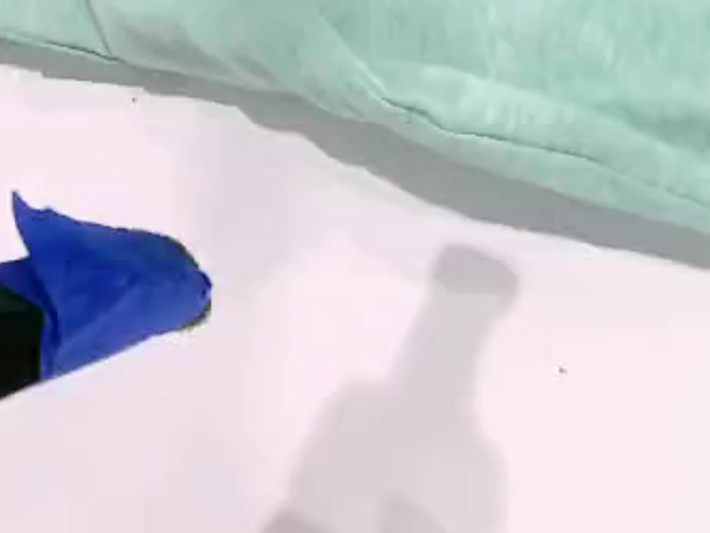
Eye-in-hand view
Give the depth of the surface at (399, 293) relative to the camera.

About 7.0 inches from the camera.

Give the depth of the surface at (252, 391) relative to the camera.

About 7.3 inches from the camera.

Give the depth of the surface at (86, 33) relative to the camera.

About 7.6 inches from the camera.

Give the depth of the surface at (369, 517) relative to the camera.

About 6.8 inches from the camera.

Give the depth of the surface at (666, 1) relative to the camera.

About 5.7 inches from the camera.

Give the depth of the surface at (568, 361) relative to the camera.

About 6.5 inches from the camera.

